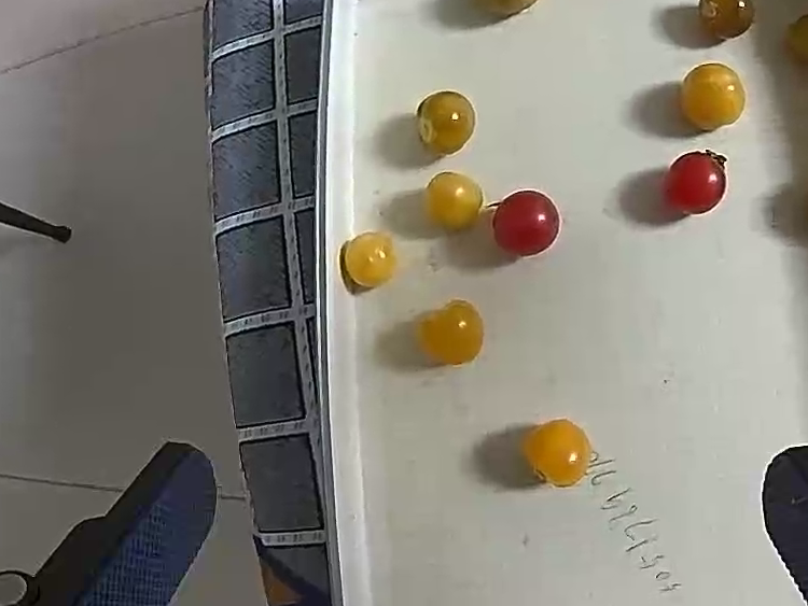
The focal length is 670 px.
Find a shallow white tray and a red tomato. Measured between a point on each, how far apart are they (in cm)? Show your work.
Shallow white tray: pixel (728, 337), depth ≈ 22.5 cm
Red tomato: pixel (525, 220), depth ≈ 22.4 cm
Gap in the image plane ≈ 8.4 cm
Depth gap = 22.5 - 22.4 = 0.1 cm
Distance = √(gap in the image plane² + depth gap²) = √(8.4² + 0.1²) = 8.4 cm
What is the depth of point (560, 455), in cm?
20.6
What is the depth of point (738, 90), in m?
0.227
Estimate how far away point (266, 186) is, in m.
0.261
